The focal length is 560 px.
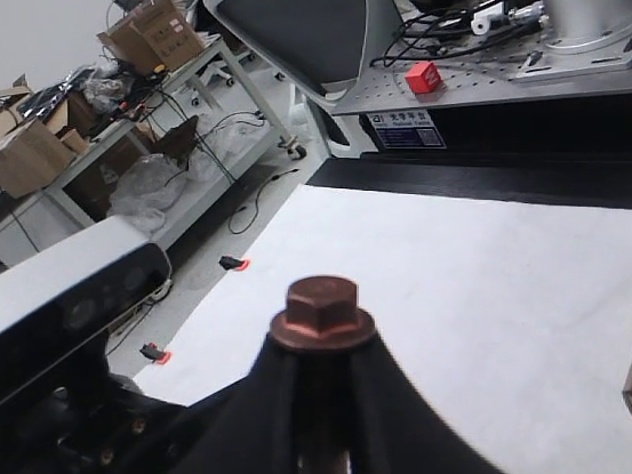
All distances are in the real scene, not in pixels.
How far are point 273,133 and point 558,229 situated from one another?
1834 millimetres

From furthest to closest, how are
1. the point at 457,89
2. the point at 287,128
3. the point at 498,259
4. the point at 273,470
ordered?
the point at 287,128 > the point at 457,89 > the point at 498,259 > the point at 273,470

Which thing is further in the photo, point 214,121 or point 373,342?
point 214,121

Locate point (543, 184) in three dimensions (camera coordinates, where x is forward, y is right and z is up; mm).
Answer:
(570, 231, 54)

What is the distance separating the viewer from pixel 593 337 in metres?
0.429

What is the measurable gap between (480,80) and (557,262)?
27.6 centimetres

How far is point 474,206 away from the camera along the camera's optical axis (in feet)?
1.966

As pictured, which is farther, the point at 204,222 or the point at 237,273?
the point at 204,222

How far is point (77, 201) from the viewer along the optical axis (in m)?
2.250

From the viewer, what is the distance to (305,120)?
143.9cm

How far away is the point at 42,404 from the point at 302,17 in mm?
1096

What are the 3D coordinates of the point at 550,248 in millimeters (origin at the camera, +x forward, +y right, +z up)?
(507, 210, -10)

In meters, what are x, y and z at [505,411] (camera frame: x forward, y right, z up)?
(0.425, 0.140, -0.128)

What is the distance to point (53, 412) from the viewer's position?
0.221 metres

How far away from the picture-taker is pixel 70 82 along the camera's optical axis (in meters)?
2.063

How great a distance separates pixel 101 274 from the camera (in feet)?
0.678

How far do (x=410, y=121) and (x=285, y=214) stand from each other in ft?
0.714

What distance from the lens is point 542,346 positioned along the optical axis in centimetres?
44.6

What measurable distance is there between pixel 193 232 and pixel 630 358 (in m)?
2.077

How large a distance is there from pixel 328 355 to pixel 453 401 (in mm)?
386

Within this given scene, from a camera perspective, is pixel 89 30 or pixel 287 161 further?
pixel 89 30

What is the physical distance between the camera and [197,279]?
2059mm

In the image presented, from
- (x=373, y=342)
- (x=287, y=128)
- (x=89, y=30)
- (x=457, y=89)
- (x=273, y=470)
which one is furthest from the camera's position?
(x=89, y=30)
